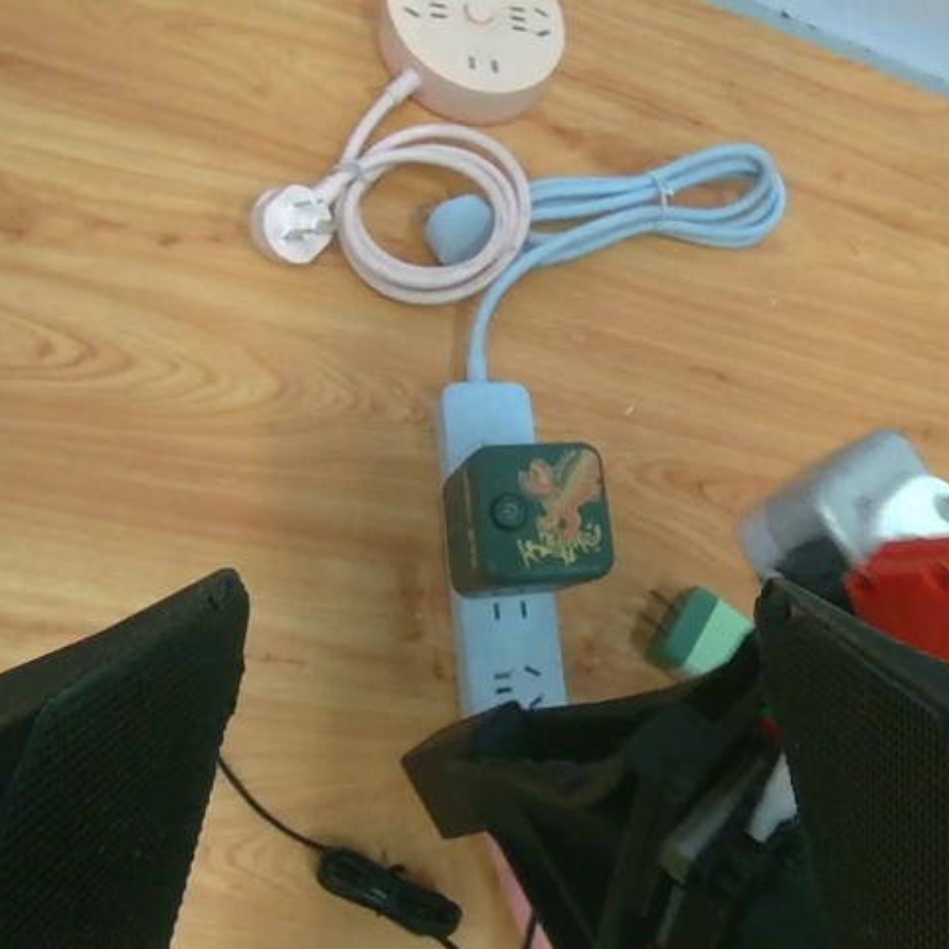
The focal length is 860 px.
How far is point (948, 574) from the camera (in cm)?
13.2
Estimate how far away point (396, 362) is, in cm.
42.8
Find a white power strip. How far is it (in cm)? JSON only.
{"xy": [511, 667], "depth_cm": 38.1}
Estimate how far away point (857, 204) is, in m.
0.550
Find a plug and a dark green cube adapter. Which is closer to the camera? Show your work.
Plug: at (289, 212), depth ≈ 40.2 cm
Dark green cube adapter: at (528, 522), depth ≈ 33.5 cm
Comparison: 33.5 < 40.2
Closer: dark green cube adapter
